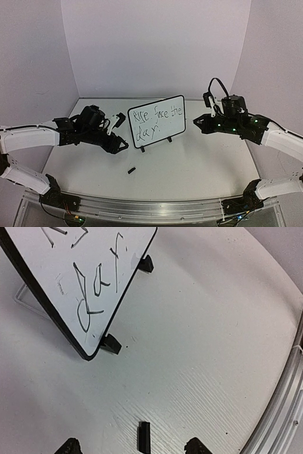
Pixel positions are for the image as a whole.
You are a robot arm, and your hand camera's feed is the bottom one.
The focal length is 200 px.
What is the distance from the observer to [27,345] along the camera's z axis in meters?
0.222

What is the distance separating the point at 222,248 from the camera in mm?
430

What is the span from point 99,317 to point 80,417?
122mm

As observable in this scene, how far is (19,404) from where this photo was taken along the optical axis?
19.5 cm

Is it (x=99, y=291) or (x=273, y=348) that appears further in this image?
(x=273, y=348)

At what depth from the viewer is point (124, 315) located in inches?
11.08

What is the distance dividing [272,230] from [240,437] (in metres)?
0.603

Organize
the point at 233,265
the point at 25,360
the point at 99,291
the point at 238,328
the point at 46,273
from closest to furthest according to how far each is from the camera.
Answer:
the point at 46,273 < the point at 99,291 < the point at 25,360 < the point at 238,328 < the point at 233,265

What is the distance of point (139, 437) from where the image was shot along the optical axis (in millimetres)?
225

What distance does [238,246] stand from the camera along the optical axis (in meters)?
0.464

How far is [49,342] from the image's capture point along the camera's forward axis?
0.234 m

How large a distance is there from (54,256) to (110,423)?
7.65 inches

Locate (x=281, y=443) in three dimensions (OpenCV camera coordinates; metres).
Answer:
(0.249, 0.187, 0.281)

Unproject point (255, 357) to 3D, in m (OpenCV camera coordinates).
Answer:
(0.195, 0.030, 0.337)

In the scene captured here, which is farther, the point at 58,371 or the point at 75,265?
the point at 58,371

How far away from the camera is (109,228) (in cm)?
16.2

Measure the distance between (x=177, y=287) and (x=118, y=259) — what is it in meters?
0.150
